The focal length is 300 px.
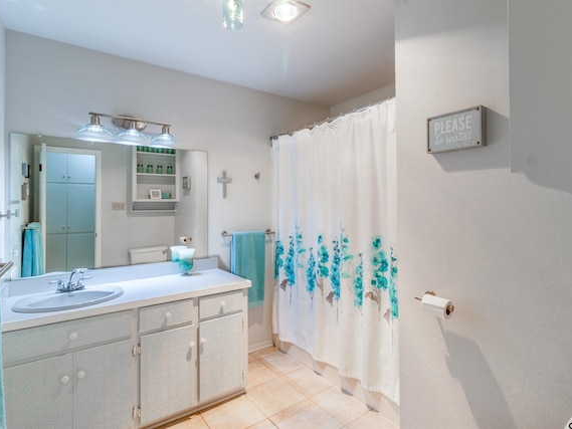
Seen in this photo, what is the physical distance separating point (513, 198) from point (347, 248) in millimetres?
1178

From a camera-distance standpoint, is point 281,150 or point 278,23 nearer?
point 278,23

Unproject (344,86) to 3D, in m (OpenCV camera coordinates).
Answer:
(0.53, -1.16, 2.70)

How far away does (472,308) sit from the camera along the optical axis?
114 centimetres

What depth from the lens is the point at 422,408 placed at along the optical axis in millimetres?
1291

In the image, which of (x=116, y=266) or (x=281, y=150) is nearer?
(x=116, y=266)

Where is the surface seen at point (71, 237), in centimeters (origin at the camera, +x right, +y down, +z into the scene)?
(-145, 16, 197)

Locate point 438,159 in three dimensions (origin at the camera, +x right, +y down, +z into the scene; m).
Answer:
(0.63, -0.23, 1.24)

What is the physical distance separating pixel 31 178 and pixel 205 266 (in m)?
1.32

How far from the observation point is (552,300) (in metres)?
0.95

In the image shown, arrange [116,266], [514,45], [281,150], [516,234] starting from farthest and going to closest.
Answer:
1. [281,150]
2. [116,266]
3. [516,234]
4. [514,45]

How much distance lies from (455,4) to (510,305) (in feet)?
3.81

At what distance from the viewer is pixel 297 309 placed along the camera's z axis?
8.50 feet

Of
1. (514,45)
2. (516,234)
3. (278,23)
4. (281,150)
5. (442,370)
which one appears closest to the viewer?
(514,45)

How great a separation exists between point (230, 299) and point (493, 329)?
5.02ft

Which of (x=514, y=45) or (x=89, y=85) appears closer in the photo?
(x=514, y=45)

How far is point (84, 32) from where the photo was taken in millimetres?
1823

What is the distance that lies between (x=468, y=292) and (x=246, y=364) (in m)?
1.63

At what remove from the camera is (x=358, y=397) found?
2096mm

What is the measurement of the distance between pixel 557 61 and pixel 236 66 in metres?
2.17

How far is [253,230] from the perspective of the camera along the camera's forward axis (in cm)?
281

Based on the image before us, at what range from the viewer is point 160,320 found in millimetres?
1791

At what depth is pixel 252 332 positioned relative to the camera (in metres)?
2.80
